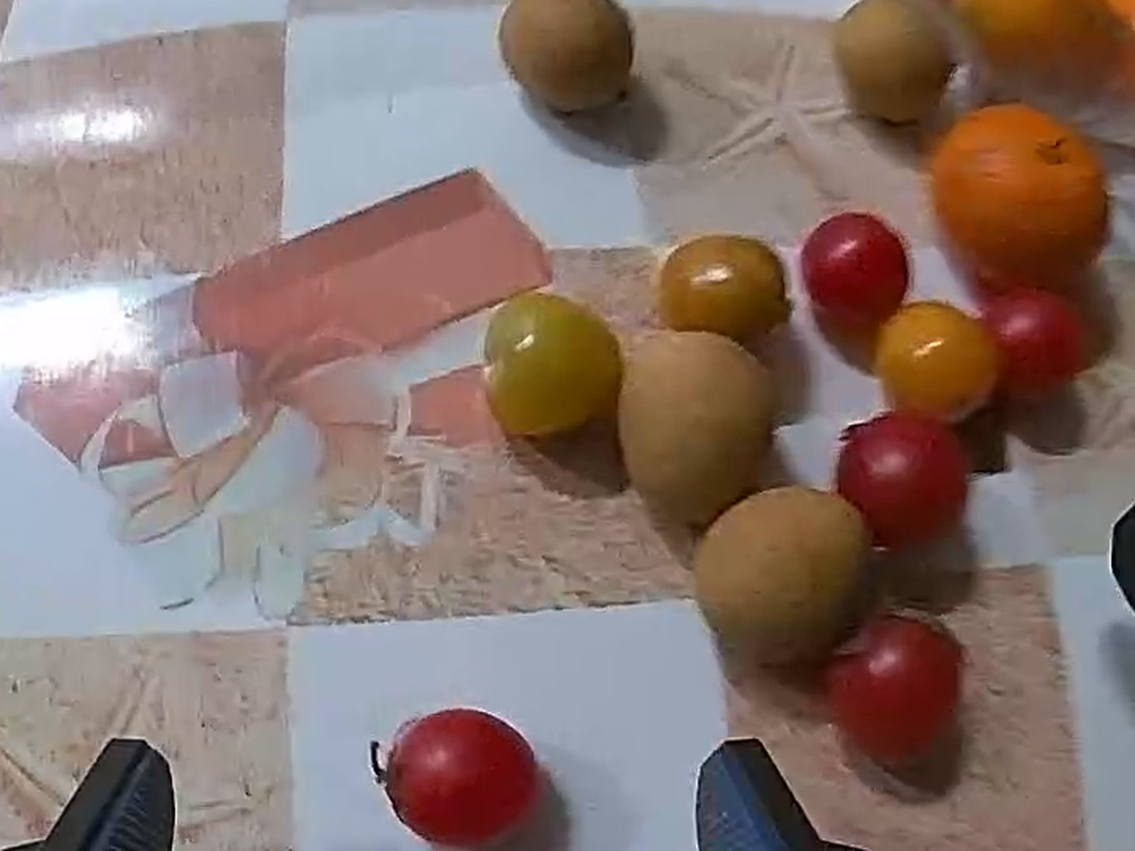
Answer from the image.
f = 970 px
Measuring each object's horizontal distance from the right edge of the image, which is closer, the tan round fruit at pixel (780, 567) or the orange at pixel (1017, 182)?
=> The orange
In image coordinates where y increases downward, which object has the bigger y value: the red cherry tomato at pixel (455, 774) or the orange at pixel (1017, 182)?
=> The red cherry tomato
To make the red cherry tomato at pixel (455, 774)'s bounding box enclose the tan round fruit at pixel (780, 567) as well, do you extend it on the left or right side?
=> Right
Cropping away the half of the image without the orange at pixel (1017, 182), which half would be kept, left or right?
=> Right
